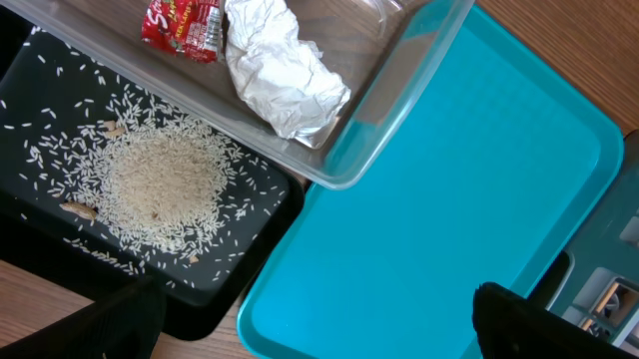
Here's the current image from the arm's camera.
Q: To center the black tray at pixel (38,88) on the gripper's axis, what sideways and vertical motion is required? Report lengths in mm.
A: left: 232 mm, up: 25 mm
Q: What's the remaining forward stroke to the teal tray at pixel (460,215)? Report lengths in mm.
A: 239 mm
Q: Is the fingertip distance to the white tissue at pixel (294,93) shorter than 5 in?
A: nope
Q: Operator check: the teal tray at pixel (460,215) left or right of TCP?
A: right
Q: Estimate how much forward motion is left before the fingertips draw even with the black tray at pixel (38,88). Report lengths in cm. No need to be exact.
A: 20 cm
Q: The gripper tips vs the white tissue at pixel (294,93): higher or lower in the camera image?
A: lower
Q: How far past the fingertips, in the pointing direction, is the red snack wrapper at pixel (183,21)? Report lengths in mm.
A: 215 mm
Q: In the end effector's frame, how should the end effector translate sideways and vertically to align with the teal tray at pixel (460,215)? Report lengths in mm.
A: right: 157 mm, down: 124 mm
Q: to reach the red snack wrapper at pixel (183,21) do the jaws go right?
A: nope
